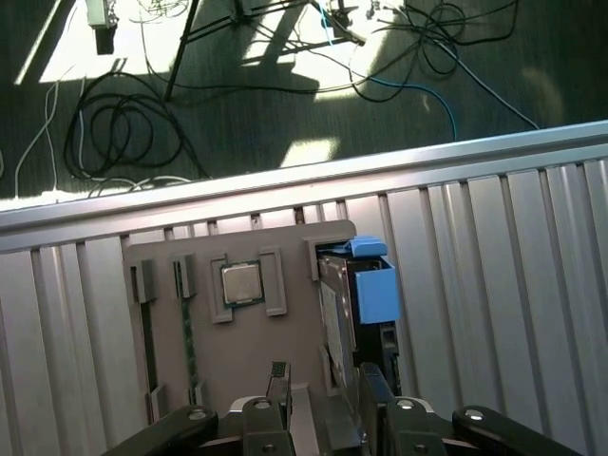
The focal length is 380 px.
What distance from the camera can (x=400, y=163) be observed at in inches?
13.96

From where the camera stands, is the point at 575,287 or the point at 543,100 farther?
the point at 543,100

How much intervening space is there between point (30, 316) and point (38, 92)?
1.153 m

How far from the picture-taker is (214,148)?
1.187 m

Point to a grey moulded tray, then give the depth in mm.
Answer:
(237, 366), 333 mm

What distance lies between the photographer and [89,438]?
13.06 inches

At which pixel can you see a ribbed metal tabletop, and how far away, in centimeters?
(494,285), 35.6 centimeters

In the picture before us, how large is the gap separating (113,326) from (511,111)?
132.6 centimetres

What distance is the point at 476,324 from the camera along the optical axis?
0.353m

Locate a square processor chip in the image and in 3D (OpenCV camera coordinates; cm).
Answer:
(242,282), at (-5.3, 4.3, 32.7)

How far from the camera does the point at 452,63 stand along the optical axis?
1.222 m

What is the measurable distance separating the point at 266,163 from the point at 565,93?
3.340ft

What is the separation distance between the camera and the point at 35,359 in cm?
33.1

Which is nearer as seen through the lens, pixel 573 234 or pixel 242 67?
pixel 573 234

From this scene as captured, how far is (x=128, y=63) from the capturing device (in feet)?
3.888

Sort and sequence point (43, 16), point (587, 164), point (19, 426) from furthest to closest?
point (43, 16) > point (587, 164) > point (19, 426)

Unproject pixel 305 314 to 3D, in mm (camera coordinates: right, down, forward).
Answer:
(1, 73, 337)

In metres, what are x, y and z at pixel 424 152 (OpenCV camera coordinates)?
(0.114, -0.076, 0.355)

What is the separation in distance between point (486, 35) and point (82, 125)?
1.340 meters

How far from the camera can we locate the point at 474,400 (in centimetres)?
35.1
